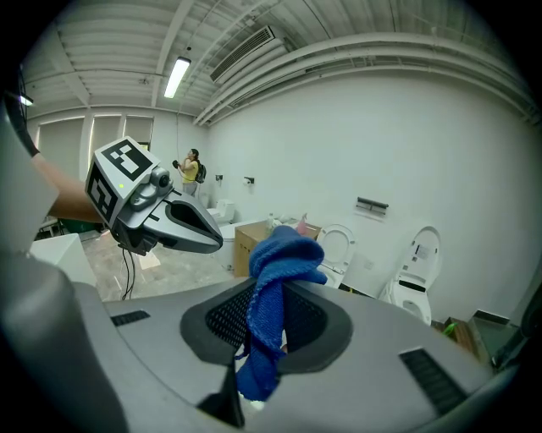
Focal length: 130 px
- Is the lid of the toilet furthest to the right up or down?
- Up
- Pixel x=318, y=138 or the cloth at x=279, y=279, which one's closer? Reply in plain English.
- Of the two, the cloth at x=279, y=279 and pixel x=318, y=138, the one nearest the camera is the cloth at x=279, y=279.
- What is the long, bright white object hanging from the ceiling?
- It is a ceiling light.
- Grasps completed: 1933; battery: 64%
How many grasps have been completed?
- 1933 grasps
- what depth is pixel x=268, y=205 at
Reply in plain English.
- In camera coordinates, pixel x=268, y=205 has a depth of 2.0 meters.
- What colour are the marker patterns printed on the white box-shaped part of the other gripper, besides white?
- Black
